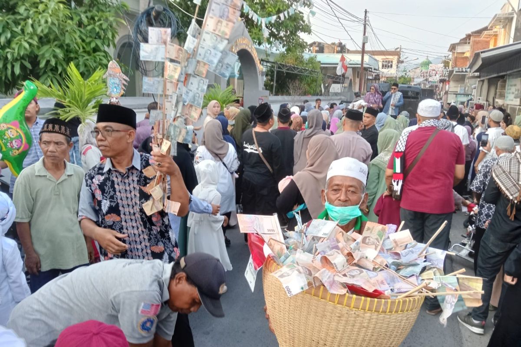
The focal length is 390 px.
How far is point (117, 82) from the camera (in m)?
3.234
